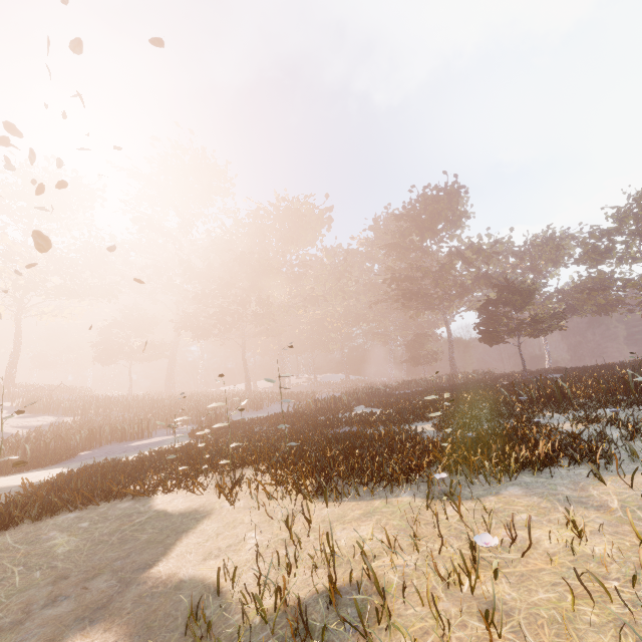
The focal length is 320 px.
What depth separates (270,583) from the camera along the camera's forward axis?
359 centimetres

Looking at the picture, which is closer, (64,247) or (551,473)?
(551,473)

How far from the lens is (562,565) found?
297 centimetres

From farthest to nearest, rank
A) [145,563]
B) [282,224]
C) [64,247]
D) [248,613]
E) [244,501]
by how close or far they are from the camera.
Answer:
[282,224]
[64,247]
[244,501]
[145,563]
[248,613]

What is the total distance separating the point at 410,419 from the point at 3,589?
10891 millimetres

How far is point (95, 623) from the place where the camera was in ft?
11.4

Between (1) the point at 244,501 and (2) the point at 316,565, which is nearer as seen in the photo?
(2) the point at 316,565

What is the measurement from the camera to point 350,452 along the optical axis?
7.07 m

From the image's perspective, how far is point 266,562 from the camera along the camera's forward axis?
12.4ft

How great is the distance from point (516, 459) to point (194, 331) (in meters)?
44.9

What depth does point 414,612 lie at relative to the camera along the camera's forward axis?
2.81 meters

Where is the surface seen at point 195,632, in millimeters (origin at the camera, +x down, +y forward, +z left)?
(3044, 3137, 1230)

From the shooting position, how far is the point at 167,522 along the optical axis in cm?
548

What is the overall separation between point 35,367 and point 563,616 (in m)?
75.3

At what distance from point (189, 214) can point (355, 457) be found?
5507 centimetres

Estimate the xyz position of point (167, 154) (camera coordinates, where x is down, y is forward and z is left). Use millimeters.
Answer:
(-25585, 49469, 23730)

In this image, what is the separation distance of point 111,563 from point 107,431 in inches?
685

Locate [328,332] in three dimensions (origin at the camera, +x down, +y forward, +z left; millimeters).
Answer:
(2821, 78500, -1840)

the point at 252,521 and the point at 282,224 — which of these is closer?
the point at 252,521

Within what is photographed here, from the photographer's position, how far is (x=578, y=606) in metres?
2.51

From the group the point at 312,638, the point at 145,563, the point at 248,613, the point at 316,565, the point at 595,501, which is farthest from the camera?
the point at 145,563

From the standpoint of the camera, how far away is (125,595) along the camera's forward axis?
3.85m

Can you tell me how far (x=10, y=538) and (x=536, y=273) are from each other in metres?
55.7
